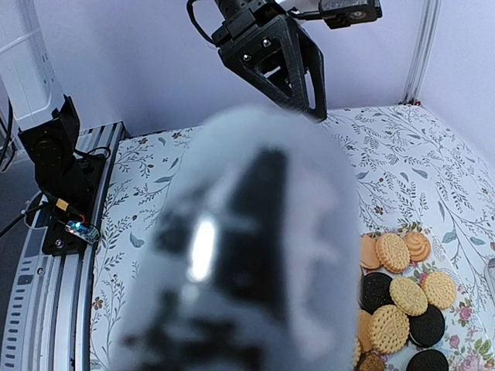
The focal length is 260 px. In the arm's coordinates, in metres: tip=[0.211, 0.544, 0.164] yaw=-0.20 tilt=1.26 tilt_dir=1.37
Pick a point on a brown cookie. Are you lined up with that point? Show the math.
Brown cookie: pixel (370, 262)
Spot straight below the gripper: (254, 367)
Error right in the picture ≈ 0.124 m
Error up in the picture ≈ 0.092 m
Picture right, in the arm's axes = (cos(yaw), sin(yaw)) = (cos(-0.20), sin(-0.20)) = (0.980, -0.199)
Picture up, in the arm's axes = (-sin(yaw), cos(yaw)) = (0.199, 0.980)
Move = error right * picture right + error up * picture up = 0.124 * (0.980, -0.199) + 0.092 * (0.199, 0.980) = (0.140, 0.065) m
Target = tip + move = (0.211, 0.544) + (0.140, 0.065) = (0.351, 0.609) m
Length of the move = sqrt(0.140^2 + 0.065^2) = 0.154 m
Lined up (within 0.02 m)? 0.154 >= 0.02, so no
